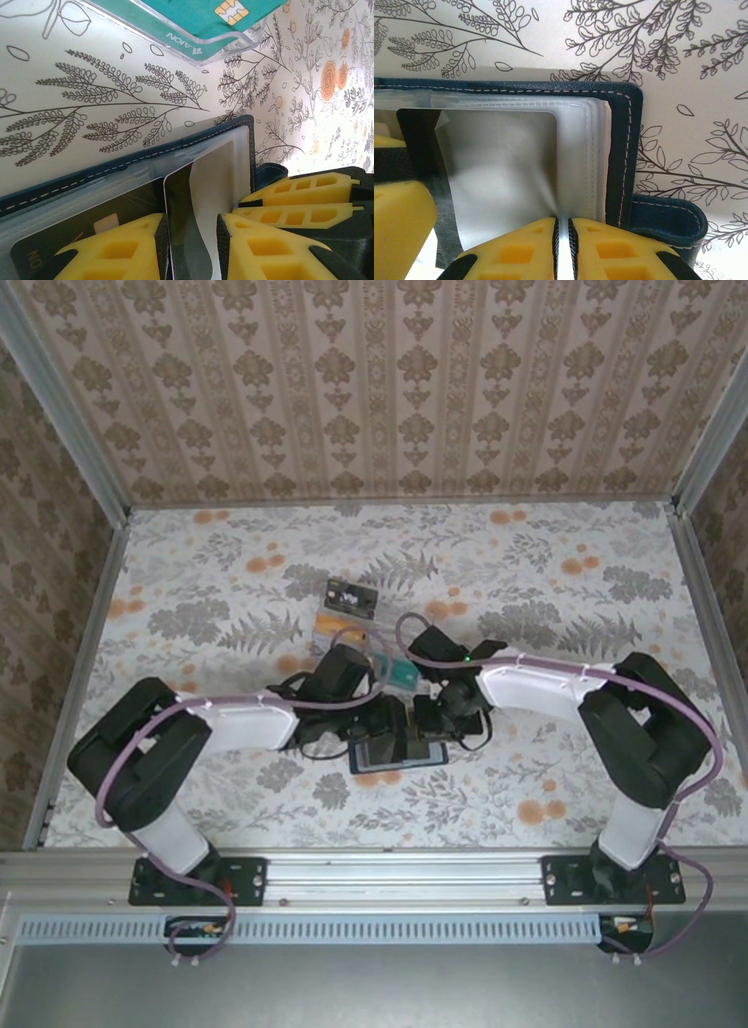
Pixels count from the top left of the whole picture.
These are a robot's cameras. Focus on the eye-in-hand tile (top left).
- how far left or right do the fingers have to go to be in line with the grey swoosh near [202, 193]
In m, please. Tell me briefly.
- From here, 0.005 metres to the right.
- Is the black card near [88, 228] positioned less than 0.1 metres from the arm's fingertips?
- Yes
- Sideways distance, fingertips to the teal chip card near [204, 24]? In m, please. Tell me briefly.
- It comes to 0.004 metres to the right.
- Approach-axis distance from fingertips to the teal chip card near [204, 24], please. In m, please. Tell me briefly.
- Still 0.027 metres.
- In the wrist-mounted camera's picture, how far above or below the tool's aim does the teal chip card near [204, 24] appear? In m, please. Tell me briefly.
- About 0.074 metres up.
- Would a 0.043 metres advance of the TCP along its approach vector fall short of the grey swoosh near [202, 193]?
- No
